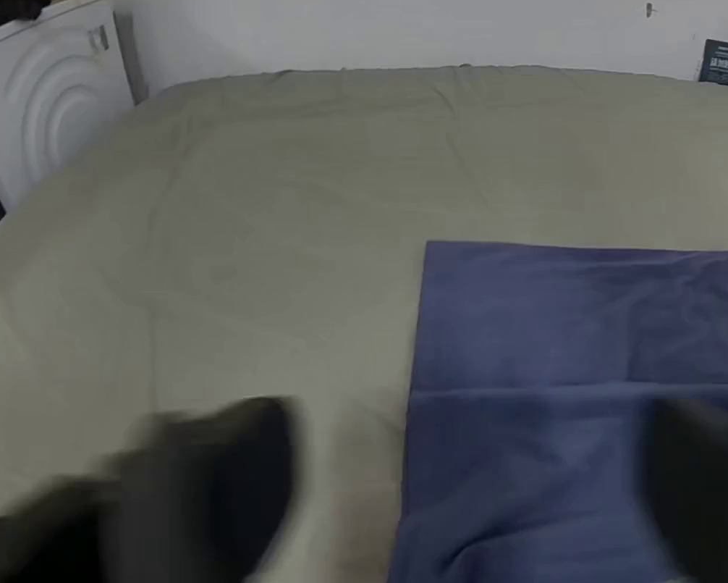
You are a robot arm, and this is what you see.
The nearer to the camera, of pixel (452, 487) and pixel (422, 162), is pixel (452, 487).
Depth-wise, of pixel (581, 458) and pixel (192, 383), the nearer is pixel (581, 458).
In this photo, of pixel (321, 532) and pixel (453, 313), the more distant one is pixel (453, 313).
As the crow flies, pixel (192, 383) to pixel (321, 532) is 16 cm.
